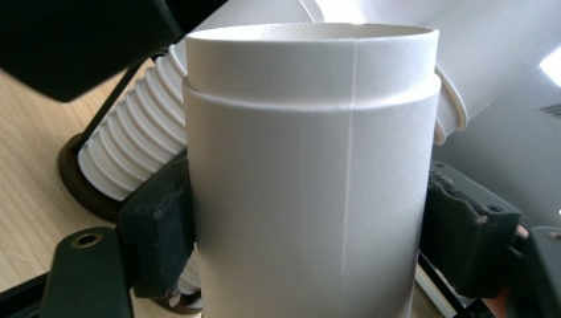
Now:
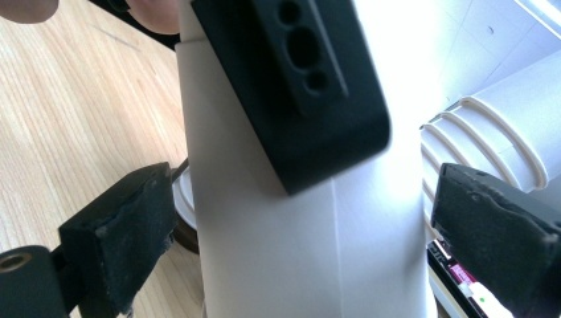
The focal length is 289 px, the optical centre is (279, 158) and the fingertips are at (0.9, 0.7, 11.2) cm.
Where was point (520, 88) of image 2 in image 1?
[446, 22]
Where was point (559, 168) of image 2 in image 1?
[478, 106]
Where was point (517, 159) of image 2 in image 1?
[441, 100]
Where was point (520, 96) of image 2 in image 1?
[445, 29]
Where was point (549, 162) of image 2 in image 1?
[469, 100]
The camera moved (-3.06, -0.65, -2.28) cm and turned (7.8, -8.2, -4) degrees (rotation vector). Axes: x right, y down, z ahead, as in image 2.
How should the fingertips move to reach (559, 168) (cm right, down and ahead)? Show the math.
Match in image 1: (478, 106)
Lens distortion: small
Corrected for the turn = (478, 106) rotated by (-7.8, 8.2, 4) degrees = (545, 159)
Disparity in x = 545 - 559 = -14 px
Pixels from centre = 545 - 279 = 266 px
Depth = (focal length * move right - pixels from centre * move ahead) / disparity = (289 * (-3.06) - 266 * (-2.28)) / (-14) = (-884.34 - (-606.48)) / (-14) = -277.86 / (-14) = 19.8 cm
Right of the camera ≈ 19.4 cm
Down from the camera ≈ 0.7 cm
From the fingertips = (right, down, depth) - fingertips = (19.4, 0.7, 19.8) - (0.9, 0.7, 11.2) = (18.5, 0.0, 8.6) cm
Would the fingertips close on that exact spot? no
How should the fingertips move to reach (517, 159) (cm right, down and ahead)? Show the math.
Match in image 1: (441, 100)
Lens distortion: small, but the parallax is too slight for a reliable depth
Estimated depth ≈ 19.0 cm
Right of the camera ≈ 15.9 cm
Down from the camera ≈ 0.1 cm
From the fingertips = (right, down, depth) - fingertips = (15.9, 0.1, 19.0) - (0.9, 0.7, 11.2) = (15.0, -0.6, 7.8) cm
Would the fingertips close on that exact spot? no
